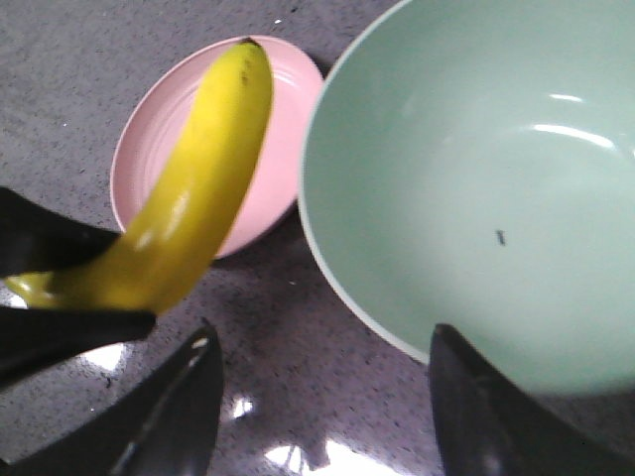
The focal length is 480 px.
### If a wipe transition reveals the image starting from the left edge, is the gripper revealed before or after the banana at (197, 187)? Format: JSON
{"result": "after"}

### Would turning the camera to the right make the banana at (197, 187) drift toward the edge of the frame? Format: JSON
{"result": "yes"}

